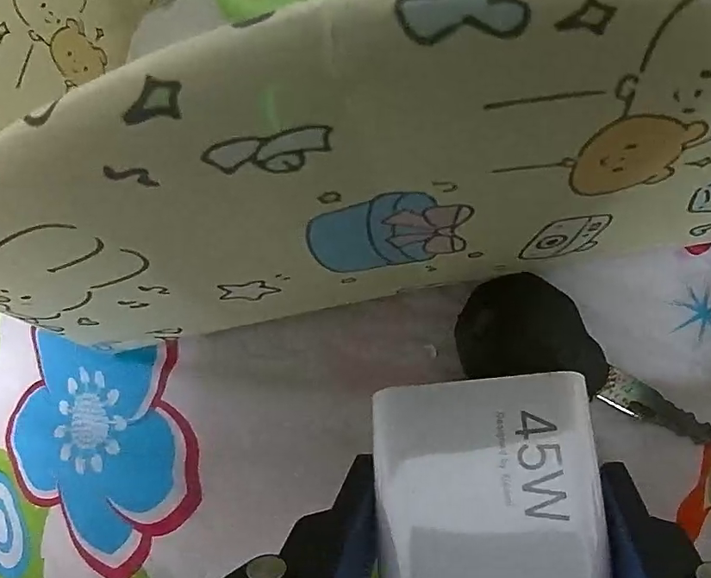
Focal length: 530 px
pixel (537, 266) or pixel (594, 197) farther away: pixel (537, 266)
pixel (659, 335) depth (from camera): 120 millimeters
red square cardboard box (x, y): no red square cardboard box in this image
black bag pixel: black bag not found
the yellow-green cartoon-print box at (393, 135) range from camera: 62 millimeters
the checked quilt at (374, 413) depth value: not in frame
